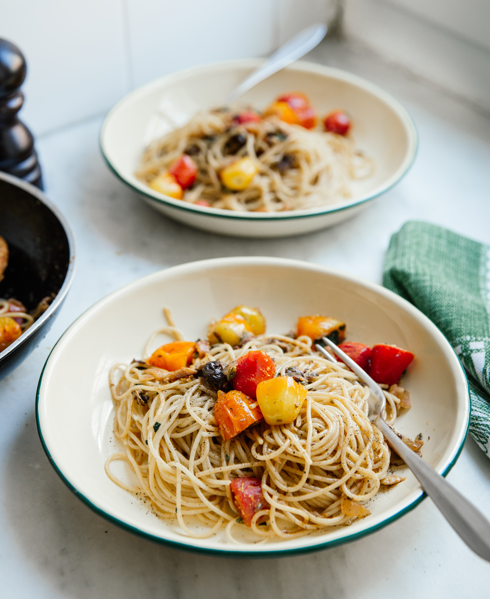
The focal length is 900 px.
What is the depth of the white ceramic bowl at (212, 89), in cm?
58.1
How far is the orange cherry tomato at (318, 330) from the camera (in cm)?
41.8
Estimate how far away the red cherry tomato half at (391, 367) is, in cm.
39.4
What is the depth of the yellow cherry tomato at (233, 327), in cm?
41.4
